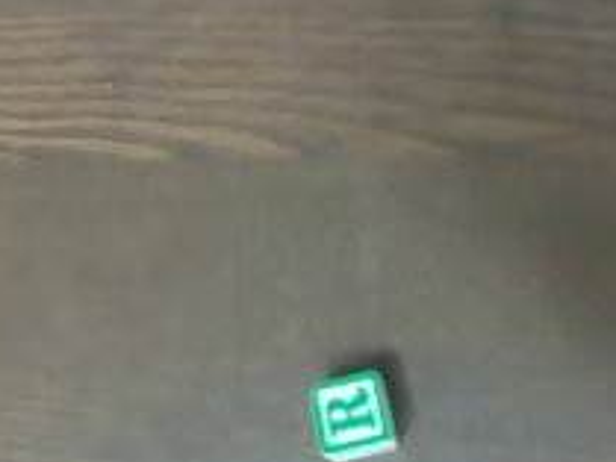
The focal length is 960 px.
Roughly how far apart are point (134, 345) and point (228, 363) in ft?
0.15

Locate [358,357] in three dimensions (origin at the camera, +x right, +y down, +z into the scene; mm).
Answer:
(22, 56, 420)

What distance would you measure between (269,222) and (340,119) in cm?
5.9

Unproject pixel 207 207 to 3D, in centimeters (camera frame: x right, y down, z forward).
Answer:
(-4.7, -1.0, 45.6)

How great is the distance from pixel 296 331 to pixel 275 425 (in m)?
0.04

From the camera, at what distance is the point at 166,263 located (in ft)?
1.48

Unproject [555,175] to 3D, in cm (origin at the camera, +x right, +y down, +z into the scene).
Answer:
(11.0, -2.4, 43.1)

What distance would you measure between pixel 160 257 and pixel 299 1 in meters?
0.14

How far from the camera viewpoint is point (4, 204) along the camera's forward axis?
0.48m

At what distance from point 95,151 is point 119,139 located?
1.3cm

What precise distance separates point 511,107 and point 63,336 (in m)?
0.23

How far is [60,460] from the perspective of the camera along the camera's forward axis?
0.43 m

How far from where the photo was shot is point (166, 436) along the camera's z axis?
1.389ft

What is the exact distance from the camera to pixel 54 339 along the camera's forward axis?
0.45 m

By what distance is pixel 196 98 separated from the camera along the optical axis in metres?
0.47

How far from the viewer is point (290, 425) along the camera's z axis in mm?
415

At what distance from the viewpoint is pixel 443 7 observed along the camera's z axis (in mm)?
467

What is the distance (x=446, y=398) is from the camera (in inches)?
16.03
